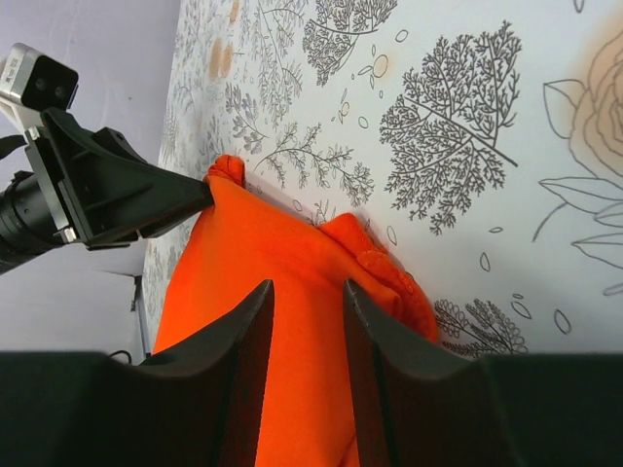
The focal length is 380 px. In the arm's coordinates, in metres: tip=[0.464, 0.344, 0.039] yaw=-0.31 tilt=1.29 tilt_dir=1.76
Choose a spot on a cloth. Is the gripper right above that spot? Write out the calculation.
Cloth: pixel (254, 244)
Where the gripper would land: (354, 287)
Error right in the picture ≈ -0.065 m
Error up in the picture ≈ 0.023 m
Picture right, in the arm's axes = (cos(yaw), sin(yaw)) = (cos(-0.31), sin(-0.31)) = (0.952, -0.305)
Picture up, in the arm's axes = (-sin(yaw), cos(yaw)) = (0.305, 0.952)
Move = error right × picture right + error up × picture up = -0.065 × (0.952, -0.305) + 0.023 × (0.305, 0.952) = (-0.055, 0.042) m
Target = tip + move = (0.464, 0.344) + (-0.055, 0.042) = (0.409, 0.386) m
Distance to move = √((-0.055)² + 0.042²) = 0.069 m
Lined up (within 0.02 m)? 0.069 ≥ 0.02, so no
